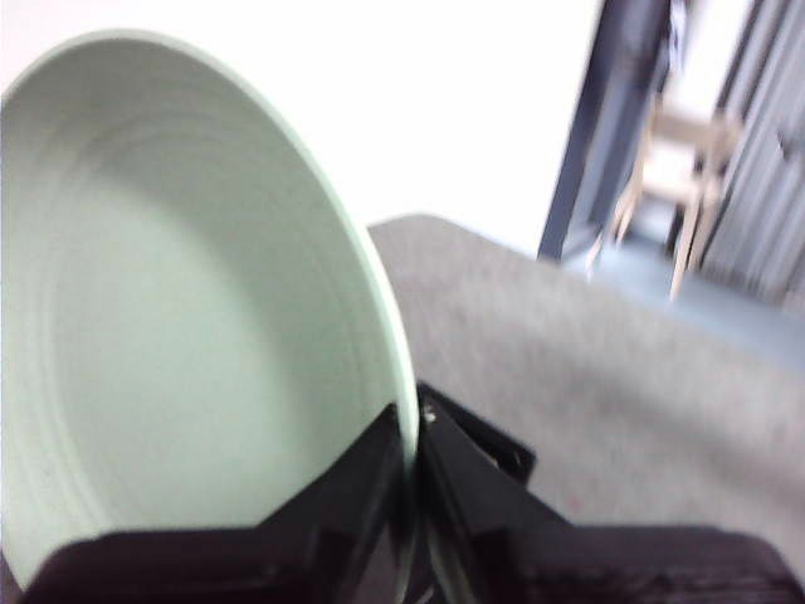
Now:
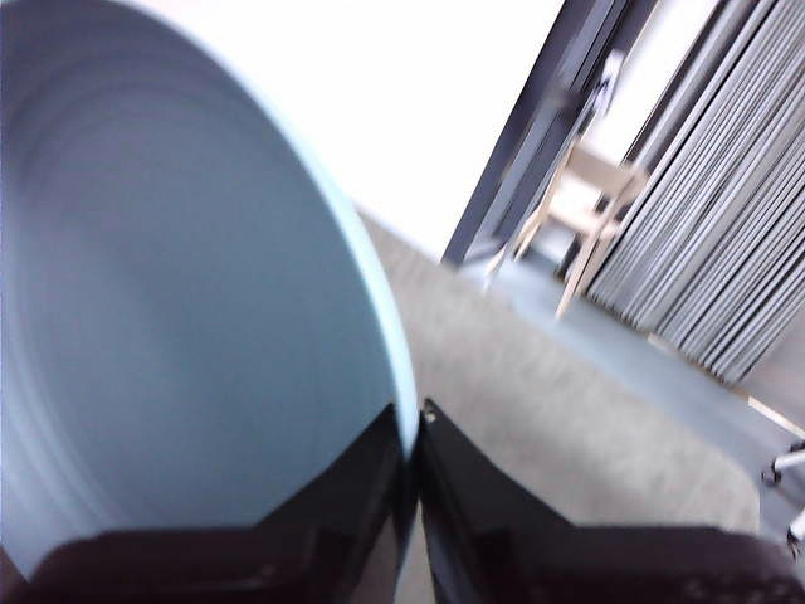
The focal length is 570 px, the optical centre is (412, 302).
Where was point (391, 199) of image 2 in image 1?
[477, 208]
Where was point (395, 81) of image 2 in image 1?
[461, 102]
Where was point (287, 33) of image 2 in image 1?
[362, 88]
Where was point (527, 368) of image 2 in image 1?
[632, 341]
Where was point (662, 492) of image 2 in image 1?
[786, 439]
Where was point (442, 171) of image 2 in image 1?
[521, 172]
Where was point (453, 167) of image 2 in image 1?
[531, 166]
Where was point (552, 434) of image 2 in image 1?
[665, 398]
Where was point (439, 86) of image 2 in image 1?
[503, 95]
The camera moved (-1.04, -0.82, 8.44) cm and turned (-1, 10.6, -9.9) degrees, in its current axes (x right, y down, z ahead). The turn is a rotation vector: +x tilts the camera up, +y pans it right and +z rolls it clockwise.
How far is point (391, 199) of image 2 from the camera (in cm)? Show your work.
Match in image 1: (477, 208)
Lens distortion: small
Corrected for the turn = (477, 208) rotated by (1, -10.6, 9.9) degrees = (388, 202)
Shift in x = 388 − 391 = -3 px, too small to triangulate
Estimated depth ≈ 121.8 cm
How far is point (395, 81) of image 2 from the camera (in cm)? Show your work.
Match in image 1: (461, 102)
Lens distortion: small
Corrected for the turn = (461, 102) rotated by (1, -10.6, 9.9) degrees = (390, 94)
Shift in y = 94 − 81 = 13 px
Pixels from centre = 94 − 302 = -208 px
Depth = (focal length × move down − pixels from centre × move ahead) / shift = (570 × (-0.82) − (-208) × 8.44) / 13 = (-467.4 − (-1755.52)) / 13 = 1288.12 / 13 = 99.1 cm
